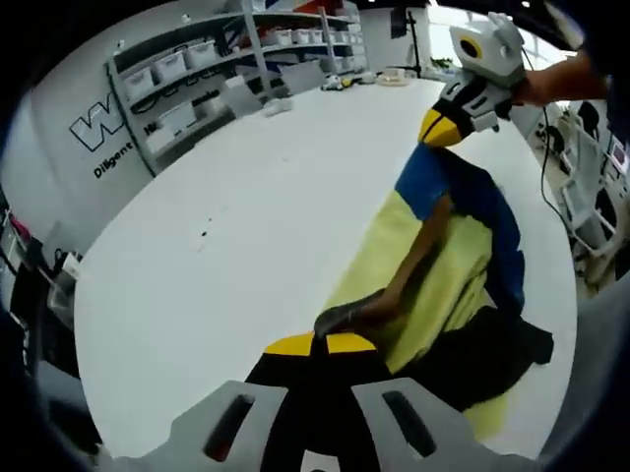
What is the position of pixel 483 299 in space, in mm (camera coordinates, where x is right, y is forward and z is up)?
(172, 161, -67)

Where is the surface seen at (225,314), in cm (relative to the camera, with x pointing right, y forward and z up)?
(-10.6, 21.1, -9.0)

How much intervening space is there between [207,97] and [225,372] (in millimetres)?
2806

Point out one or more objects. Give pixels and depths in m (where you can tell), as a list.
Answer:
- white table (236, 237): 0.291 m
- brown strip (410, 259)
- lettered wall (107, 137)

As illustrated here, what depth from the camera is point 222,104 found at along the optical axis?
1.658m

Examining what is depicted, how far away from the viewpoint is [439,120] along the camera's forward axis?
0.175m

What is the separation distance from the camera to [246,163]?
45.7 centimetres

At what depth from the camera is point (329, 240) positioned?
0.257 meters

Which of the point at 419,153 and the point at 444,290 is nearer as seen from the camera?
the point at 444,290

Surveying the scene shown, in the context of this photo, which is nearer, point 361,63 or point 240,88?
point 240,88

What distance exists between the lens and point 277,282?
230 mm

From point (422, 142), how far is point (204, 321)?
0.324m

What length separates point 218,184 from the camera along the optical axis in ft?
1.374

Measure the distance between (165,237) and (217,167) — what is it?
243 mm

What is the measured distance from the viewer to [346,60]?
9.510 feet

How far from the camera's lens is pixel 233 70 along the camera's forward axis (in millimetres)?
1925

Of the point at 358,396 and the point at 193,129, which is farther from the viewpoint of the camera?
the point at 193,129

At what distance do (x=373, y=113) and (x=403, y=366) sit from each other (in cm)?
67.0
